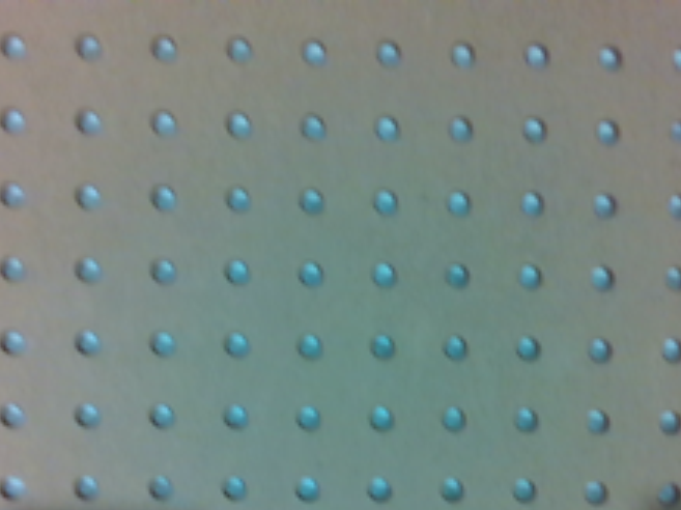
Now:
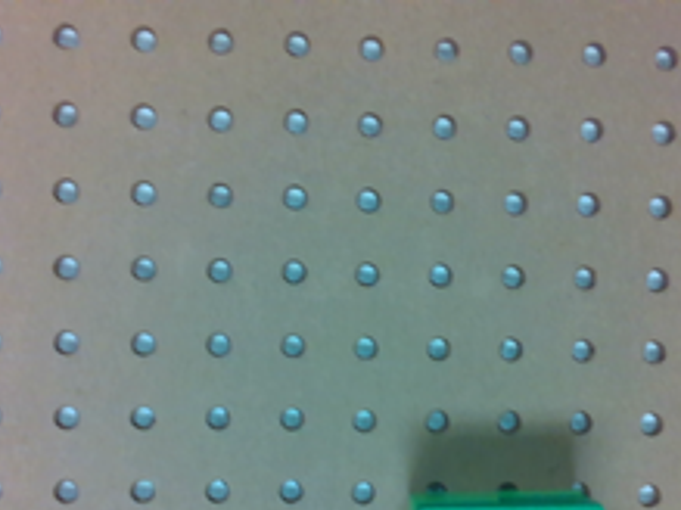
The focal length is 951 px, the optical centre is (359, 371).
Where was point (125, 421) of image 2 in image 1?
[363, 493]
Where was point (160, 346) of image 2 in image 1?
[397, 421]
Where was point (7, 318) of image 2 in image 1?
[253, 395]
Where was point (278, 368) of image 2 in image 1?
[511, 442]
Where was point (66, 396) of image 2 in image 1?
[307, 469]
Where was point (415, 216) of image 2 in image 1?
[648, 293]
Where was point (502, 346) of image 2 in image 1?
out of view
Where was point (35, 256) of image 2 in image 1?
[280, 336]
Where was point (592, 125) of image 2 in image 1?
out of view
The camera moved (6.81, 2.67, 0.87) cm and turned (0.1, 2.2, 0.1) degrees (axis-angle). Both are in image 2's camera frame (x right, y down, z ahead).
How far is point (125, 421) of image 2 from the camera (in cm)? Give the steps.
In image 1: (363, 493)
Lens distortion: small
With the camera's turn undone = (363, 493) rotated by (-0.1, -2.2, -0.1) degrees = (327, 495)
Parallax in x = 327 - 125 = 202 px
Pixels from centre = 327 - 359 = -32 px
Depth = (focal length * move right - pixels from centre * move ahead) / parallax = (951 * 6.81 - (-32) * 0.87) / 202 = (6476.31 - (-27.84)) / 202 = 6504.15 / 202 = 32.2 cm
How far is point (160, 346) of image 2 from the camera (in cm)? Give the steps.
In image 1: (397, 421)
Lens distortion: small
With the camera's turn undone = (397, 421) rotated by (-0.1, -2.2, -0.1) degrees = (361, 423)
Parallax in x = 361 - 160 = 201 px
Pixels from centre = 361 - 359 = 2 px
Depth = (focal length * move right - pixels from centre * move ahead) / parallax = (951 * 6.81 - 2 * 0.87) / 201 = (6476.31 - 1.74) / 201 = 6474.57 / 201 = 32.2 cm
